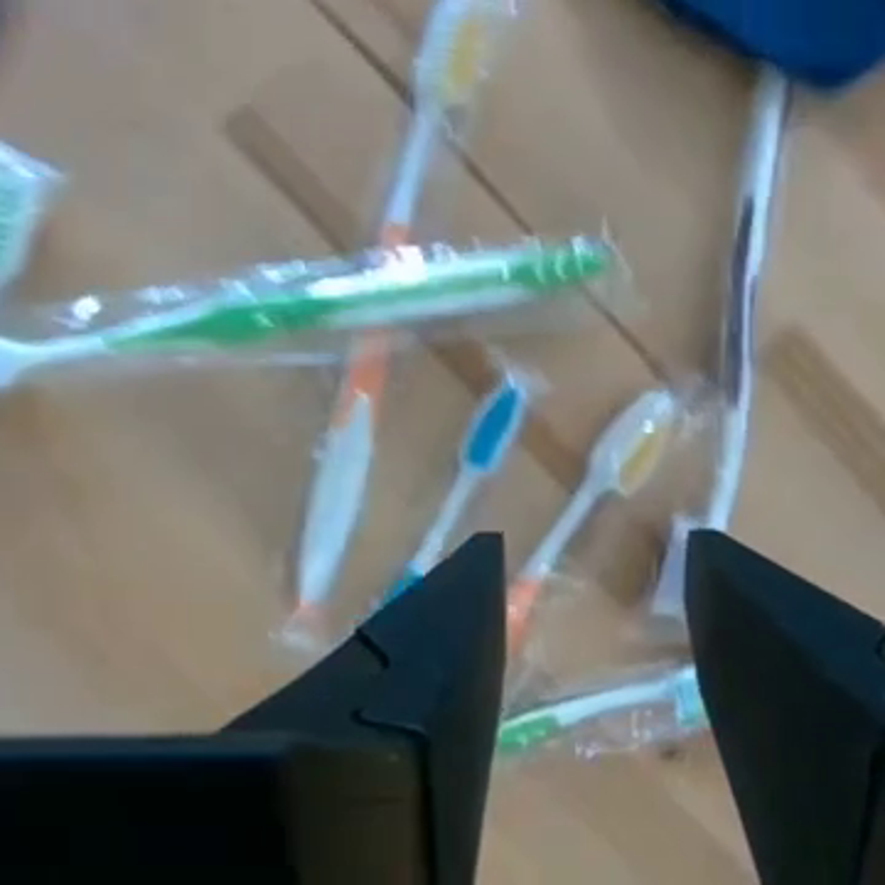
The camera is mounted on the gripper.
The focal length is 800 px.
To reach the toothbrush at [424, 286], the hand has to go left.
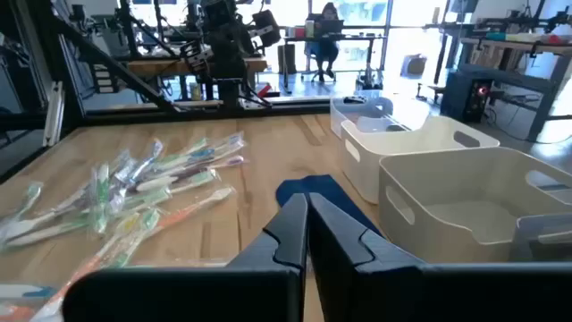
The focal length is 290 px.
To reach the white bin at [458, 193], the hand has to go right.
